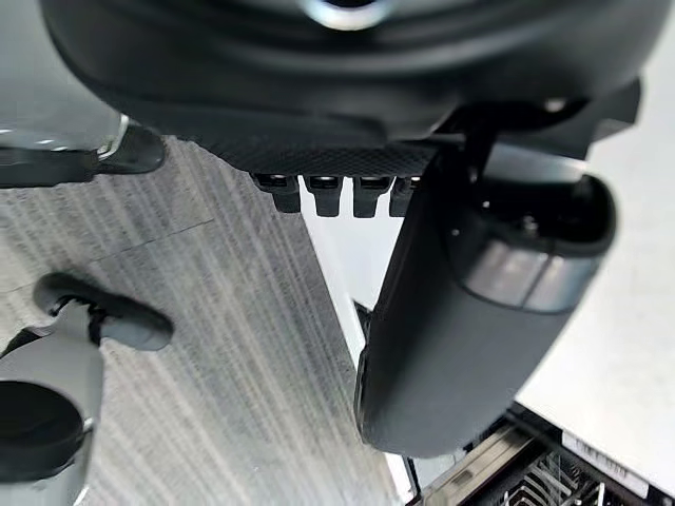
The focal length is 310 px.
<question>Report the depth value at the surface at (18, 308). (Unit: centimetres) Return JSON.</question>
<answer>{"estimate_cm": 45}</answer>
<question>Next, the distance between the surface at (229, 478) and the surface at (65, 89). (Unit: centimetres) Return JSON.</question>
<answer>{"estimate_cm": 73}</answer>
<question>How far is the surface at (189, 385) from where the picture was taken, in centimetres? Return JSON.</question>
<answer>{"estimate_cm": 58}</answer>
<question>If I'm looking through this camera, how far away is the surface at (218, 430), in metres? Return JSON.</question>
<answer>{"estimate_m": 0.62}</answer>
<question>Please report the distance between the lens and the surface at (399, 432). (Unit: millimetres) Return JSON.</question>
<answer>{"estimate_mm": 65}</answer>
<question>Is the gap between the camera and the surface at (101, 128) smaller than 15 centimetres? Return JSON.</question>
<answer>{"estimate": false}</answer>
